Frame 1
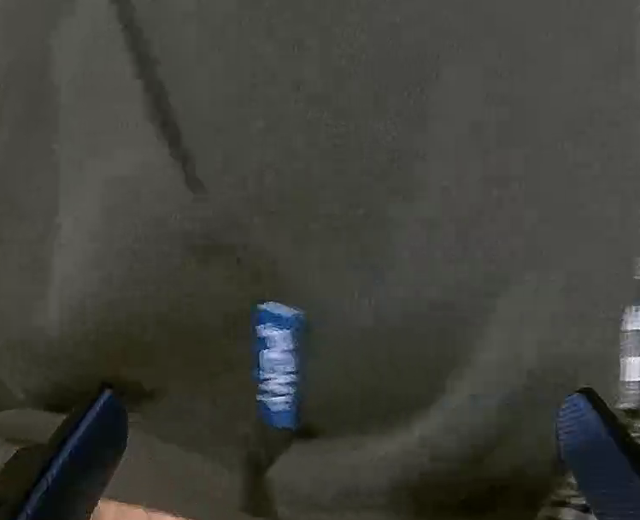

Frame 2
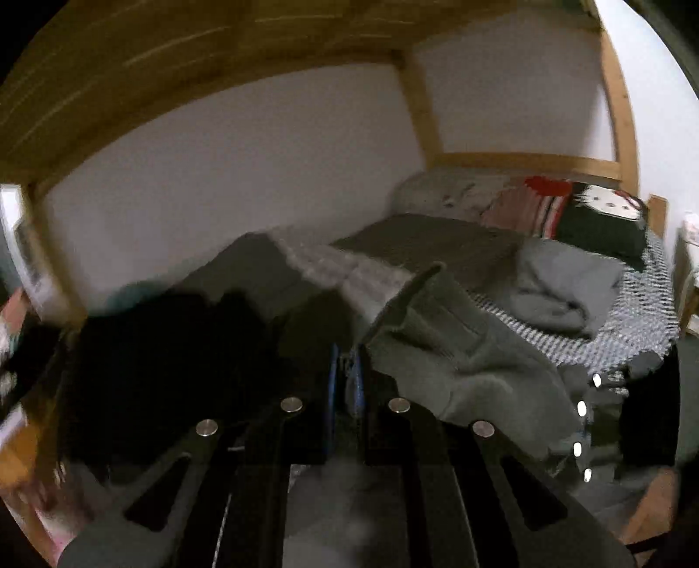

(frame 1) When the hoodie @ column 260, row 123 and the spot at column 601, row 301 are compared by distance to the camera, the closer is the spot at column 601, row 301.
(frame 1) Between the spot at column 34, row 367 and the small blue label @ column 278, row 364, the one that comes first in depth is the small blue label @ column 278, row 364.
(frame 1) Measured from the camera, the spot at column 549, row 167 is 5 inches away.
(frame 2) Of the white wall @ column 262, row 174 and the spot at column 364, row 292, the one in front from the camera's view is the spot at column 364, row 292.
